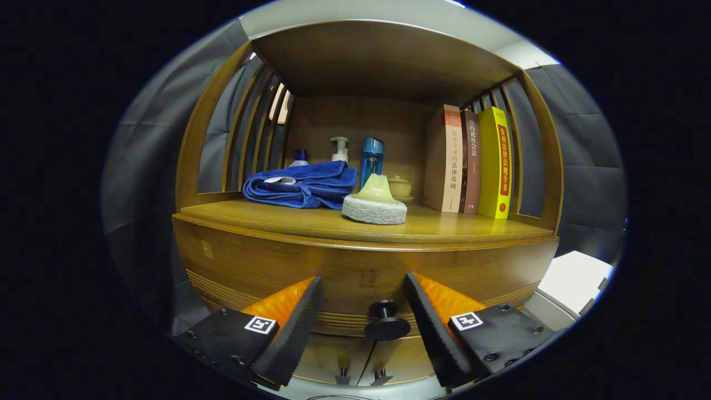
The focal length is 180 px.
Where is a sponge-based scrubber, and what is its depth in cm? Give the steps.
Position in the image: (371, 206)
Edge pixels: (351, 194), (405, 205)
Size in the image = √((405 − 351)² + (205 − 194)²) = 55 px
Actual size ≈ 6.5 cm
Distance = focal length × actual size / size in the image = 180 × 6.5 / 55 = 21.3 cm
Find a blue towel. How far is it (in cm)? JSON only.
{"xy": [326, 179], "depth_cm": 28.4}
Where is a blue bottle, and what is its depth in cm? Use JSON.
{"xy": [371, 167], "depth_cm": 46.2}
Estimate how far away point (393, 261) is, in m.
0.155
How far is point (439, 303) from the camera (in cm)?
9.3
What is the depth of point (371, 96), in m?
0.490
